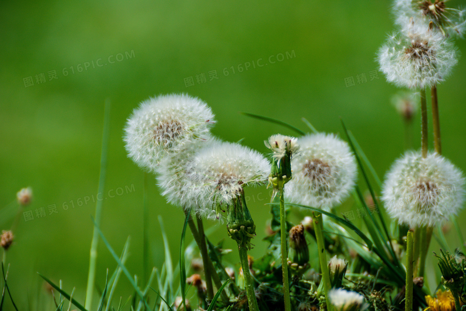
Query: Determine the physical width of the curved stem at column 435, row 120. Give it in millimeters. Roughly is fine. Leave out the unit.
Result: 4
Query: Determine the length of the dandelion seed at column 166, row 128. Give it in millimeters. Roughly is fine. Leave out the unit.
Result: 44
